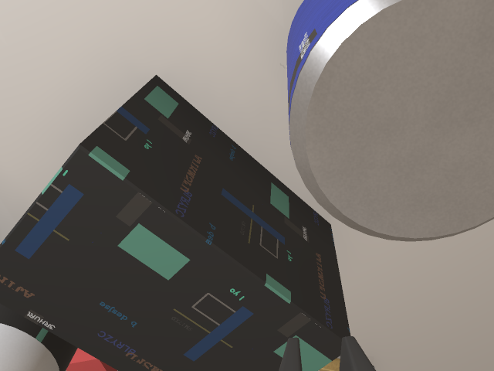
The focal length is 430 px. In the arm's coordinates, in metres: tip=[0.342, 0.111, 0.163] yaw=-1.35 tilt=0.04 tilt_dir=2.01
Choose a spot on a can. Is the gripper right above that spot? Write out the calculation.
Can: at (427, 109)
Spot straight below the gripper: (297, 119)
Gap right in the picture ≈ 0.029 m
Gap up in the picture ≈ 0.041 m
Picture right, in the arm's axes = (cos(yaw), sin(yaw)) = (cos(-1.35), sin(-1.35)) = (0.219, -0.976)
Picture up, in the arm's axes = (-sin(yaw), cos(yaw)) = (0.976, 0.219)
Move = gap right × picture right + gap up × picture up = 0.029 × (0.219, -0.976) + 0.041 × (0.976, 0.219) = (0.046, -0.019) m
Goal = tip + move = (0.342, 0.111) + (0.046, -0.019) = (0.388, 0.092) m
Length of the move = √(0.046² + (-0.019)²) = 0.050 m
Lined up (within 0.02 m)? 0.050 ≥ 0.02, so no
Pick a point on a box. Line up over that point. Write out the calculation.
Box: at (172, 251)
Spot straight below the gripper: (297, 119)
Gap right in the picture ≈ -0.046 m
Gap up in the picture ≈ -0.016 m
Picture right, in the arm's axes = (cos(yaw), sin(yaw)) = (cos(-1.35), sin(-1.35)) = (0.219, -0.976)
Picture up, in the arm's axes = (-sin(yaw), cos(yaw)) = (0.976, 0.219)
Move = gap right × picture right + gap up × picture up = -0.046 × (0.219, -0.976) + (-0.016) × (0.976, 0.219) = (-0.026, 0.041) m
Goal = tip + move = (0.342, 0.111) + (-0.026, 0.041) = (0.316, 0.152) m
Length of the move = √((-0.026)² + 0.041²) = 0.049 m
Lined up already (within 0.02 m)? 0.049 ≥ 0.02, so no
